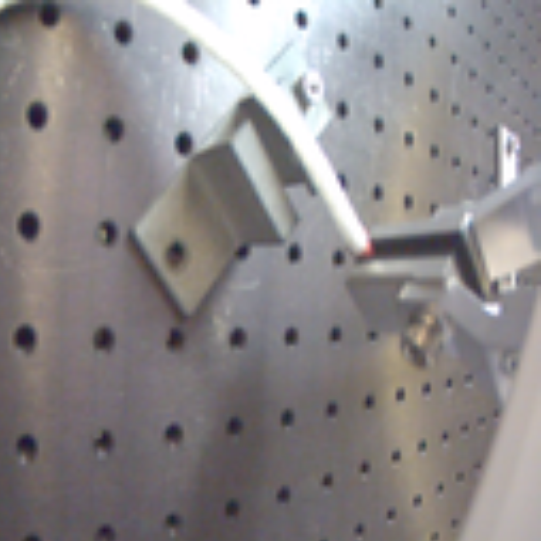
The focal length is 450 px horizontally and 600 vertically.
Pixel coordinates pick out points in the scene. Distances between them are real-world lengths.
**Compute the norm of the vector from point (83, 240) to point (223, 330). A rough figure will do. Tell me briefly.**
It's about 0.06 m.

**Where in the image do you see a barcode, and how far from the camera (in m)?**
No barcode in view, so I can't say.

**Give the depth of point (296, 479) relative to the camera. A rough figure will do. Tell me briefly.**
It's roughly 0.18 m from the lens.

